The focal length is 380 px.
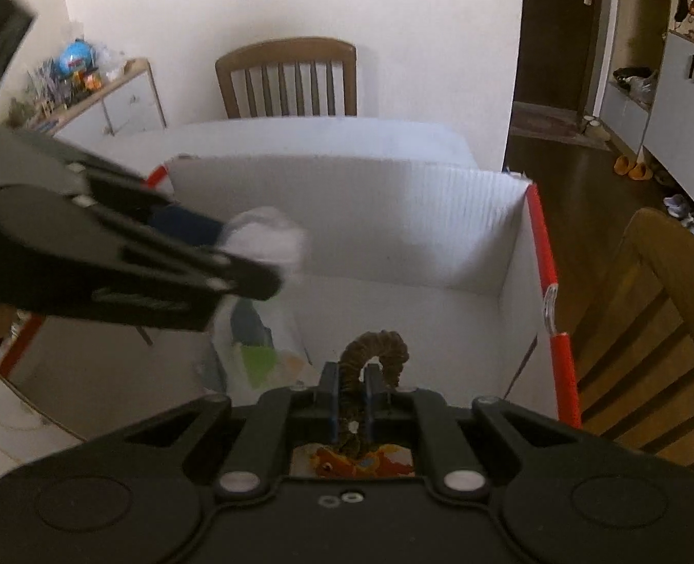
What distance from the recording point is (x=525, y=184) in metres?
0.222

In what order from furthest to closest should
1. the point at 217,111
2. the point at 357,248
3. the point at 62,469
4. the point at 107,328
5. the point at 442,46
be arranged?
1. the point at 217,111
2. the point at 442,46
3. the point at 357,248
4. the point at 107,328
5. the point at 62,469

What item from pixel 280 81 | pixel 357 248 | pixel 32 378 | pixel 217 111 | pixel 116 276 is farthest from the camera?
pixel 217 111

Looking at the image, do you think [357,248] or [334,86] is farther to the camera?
[334,86]

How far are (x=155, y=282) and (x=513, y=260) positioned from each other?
0.235 metres

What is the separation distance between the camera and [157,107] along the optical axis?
1219 millimetres

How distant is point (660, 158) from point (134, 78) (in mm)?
2642

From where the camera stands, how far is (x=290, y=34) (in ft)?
3.404

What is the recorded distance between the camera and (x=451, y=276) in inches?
11.45

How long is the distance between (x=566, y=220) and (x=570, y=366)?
1725 mm

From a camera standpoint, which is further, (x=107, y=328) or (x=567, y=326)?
(x=567, y=326)

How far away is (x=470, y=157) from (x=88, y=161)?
434 mm

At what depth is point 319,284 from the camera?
0.314 m

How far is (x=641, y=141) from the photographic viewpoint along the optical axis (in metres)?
1.761

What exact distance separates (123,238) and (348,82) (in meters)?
1.119

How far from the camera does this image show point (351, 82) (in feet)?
3.445

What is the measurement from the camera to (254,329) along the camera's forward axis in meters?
0.228

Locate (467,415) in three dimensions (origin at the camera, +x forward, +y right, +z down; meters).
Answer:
(0.087, 0.029, 0.033)

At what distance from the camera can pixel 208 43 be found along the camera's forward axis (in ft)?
3.483

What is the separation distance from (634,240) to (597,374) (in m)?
0.217

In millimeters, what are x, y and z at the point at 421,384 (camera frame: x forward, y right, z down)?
(246, 50, 69)

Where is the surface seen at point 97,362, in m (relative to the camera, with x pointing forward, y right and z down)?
(0.220, -0.174, 0.056)
